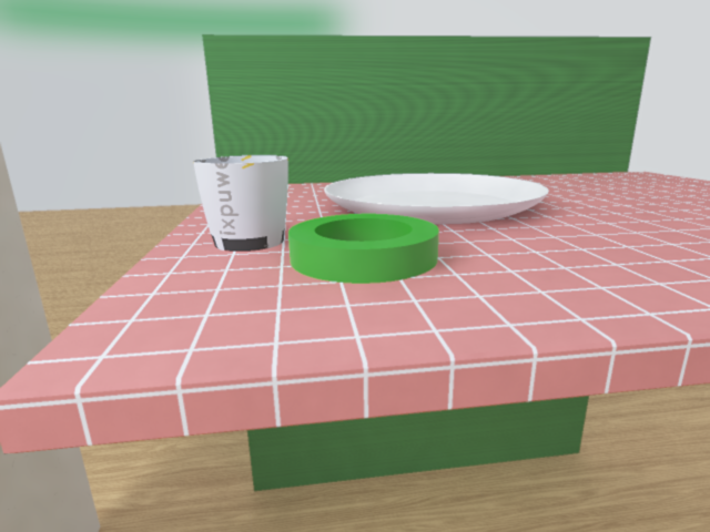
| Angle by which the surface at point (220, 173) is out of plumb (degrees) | 3 |
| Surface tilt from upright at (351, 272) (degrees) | 0 |
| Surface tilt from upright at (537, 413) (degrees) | 0 |
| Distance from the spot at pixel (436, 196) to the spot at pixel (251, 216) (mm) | 312 |
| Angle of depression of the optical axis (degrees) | 18 |
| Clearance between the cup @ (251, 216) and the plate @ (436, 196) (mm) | 80 |
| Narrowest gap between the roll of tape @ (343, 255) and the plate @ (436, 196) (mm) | 39 |
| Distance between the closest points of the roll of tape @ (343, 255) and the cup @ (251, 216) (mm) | 24 |
